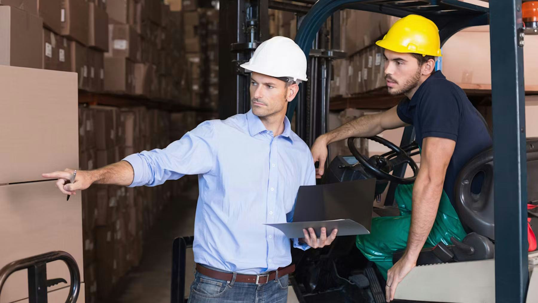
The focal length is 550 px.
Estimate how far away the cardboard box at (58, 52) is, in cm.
371.3
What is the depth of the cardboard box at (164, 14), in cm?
780.1
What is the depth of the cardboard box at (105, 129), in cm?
512.9
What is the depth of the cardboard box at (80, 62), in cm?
435.9
